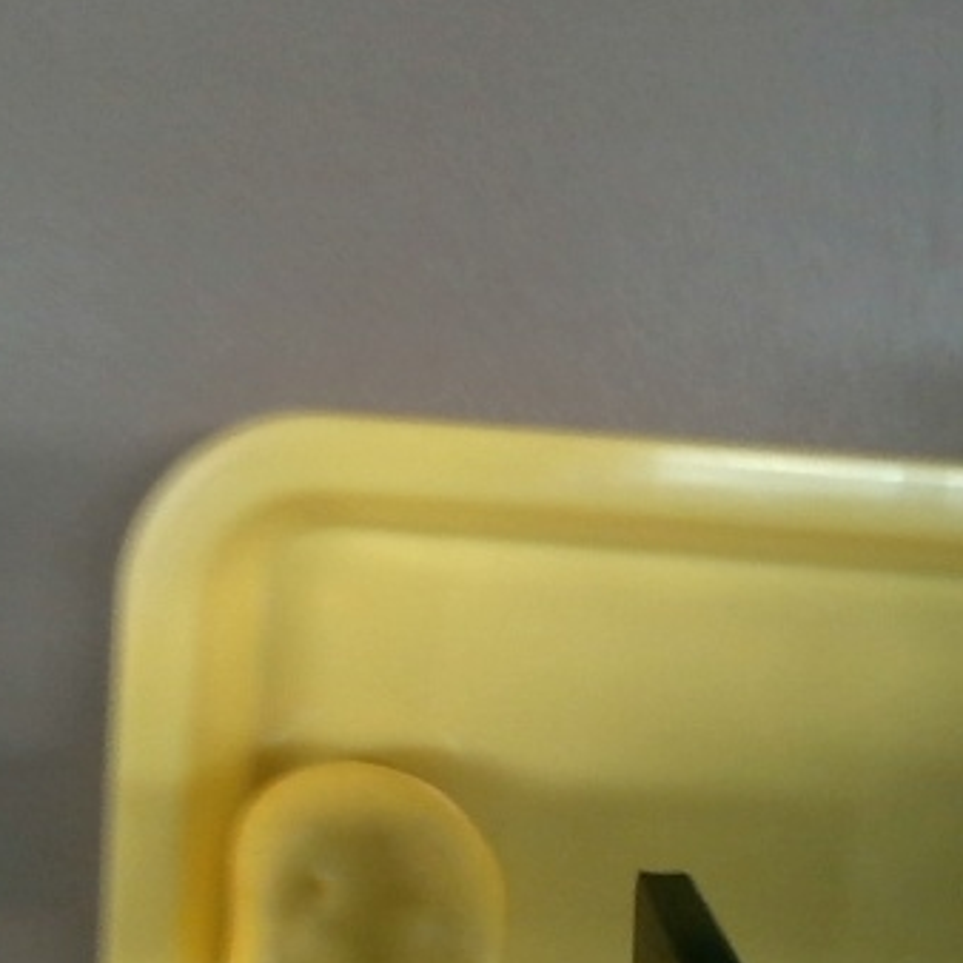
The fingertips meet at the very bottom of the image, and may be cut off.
Input: from the fingertips, is the tray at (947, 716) under 200mm away
Answer yes or no.
Output: yes
